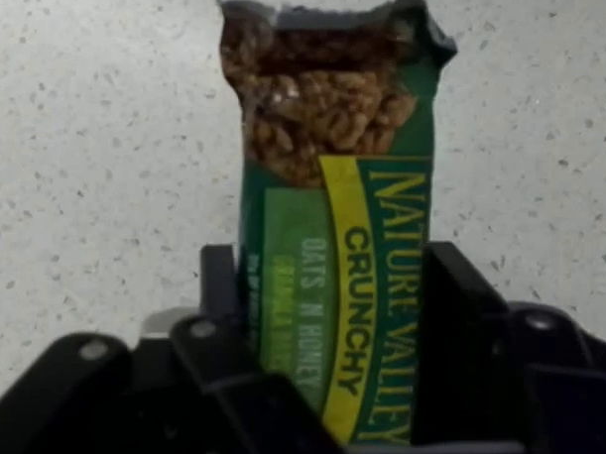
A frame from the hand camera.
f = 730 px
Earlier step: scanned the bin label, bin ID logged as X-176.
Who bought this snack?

Can't tell from the photo.

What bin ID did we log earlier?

The bin ID logged was X-176.

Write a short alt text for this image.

A packaged snack bar in a green wrapper between black gripper fingers, over a pale surface.

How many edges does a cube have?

12 edges

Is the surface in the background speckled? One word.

Yes

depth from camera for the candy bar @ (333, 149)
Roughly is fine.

Approx. 0.15 m

